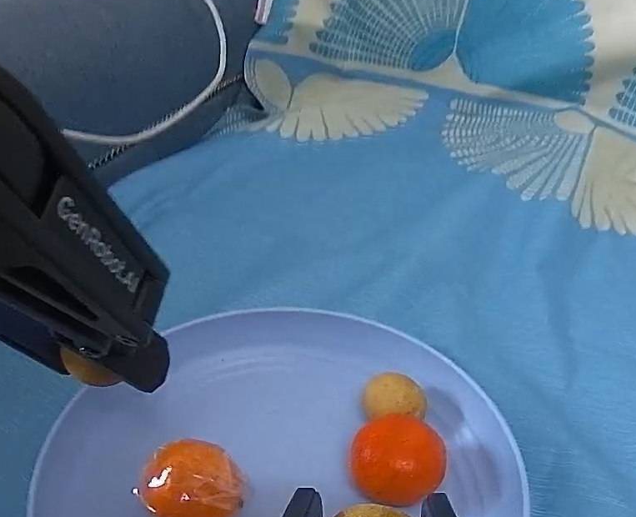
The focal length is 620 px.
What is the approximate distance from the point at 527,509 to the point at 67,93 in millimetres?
371

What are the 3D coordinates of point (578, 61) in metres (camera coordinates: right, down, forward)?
(0.221, -0.180, 0.496)

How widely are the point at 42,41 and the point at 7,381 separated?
0.230 m

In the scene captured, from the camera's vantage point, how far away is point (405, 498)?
0.744 ft

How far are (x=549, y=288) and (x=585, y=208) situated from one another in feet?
0.326

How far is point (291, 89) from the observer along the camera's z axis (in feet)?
1.970

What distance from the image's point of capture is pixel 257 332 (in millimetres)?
298

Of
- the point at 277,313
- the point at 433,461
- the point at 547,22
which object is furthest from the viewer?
the point at 547,22

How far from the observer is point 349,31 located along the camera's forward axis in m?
0.571

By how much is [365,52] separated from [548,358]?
1.237 feet

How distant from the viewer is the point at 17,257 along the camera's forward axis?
0.102m

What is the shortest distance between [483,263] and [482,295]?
2.9 centimetres

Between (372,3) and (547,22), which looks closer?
(547,22)

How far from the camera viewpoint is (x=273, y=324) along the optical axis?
0.300 metres

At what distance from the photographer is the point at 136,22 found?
0.446m

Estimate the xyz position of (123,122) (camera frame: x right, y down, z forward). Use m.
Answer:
(-0.145, -0.104, 0.446)

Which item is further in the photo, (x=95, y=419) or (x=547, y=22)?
(x=547, y=22)

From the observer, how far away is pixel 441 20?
21.35 inches

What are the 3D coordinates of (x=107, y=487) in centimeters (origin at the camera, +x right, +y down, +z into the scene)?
(-8.9, 9.1, 23.6)

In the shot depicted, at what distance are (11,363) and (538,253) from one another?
0.315 meters

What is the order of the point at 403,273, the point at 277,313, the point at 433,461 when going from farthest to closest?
the point at 403,273 → the point at 277,313 → the point at 433,461

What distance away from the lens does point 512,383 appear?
0.957 feet

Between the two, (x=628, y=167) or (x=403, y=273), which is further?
(x=628, y=167)
